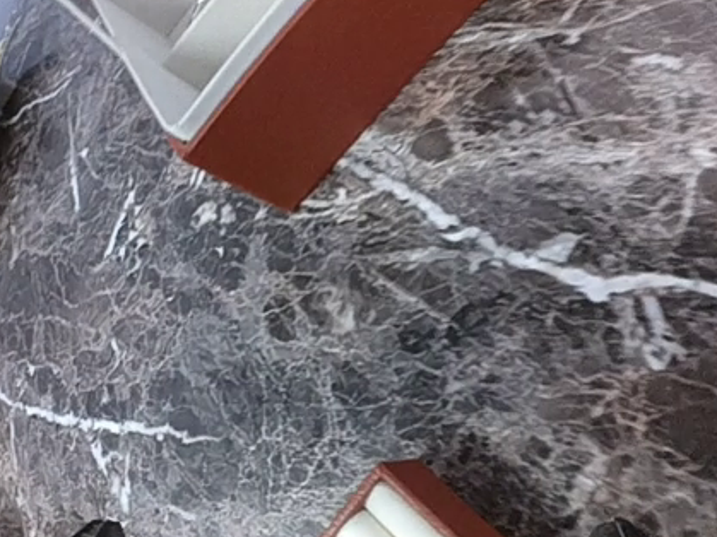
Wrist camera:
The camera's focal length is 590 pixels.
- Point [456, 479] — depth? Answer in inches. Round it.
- Approx. 6 inches.
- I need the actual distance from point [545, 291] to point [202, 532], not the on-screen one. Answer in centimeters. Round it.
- Approx. 16 centimeters.
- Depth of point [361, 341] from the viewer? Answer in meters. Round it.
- Approx. 0.19 meters.
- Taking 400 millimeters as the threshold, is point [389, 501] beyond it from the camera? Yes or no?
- No.
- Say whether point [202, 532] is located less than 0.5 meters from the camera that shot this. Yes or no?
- Yes.
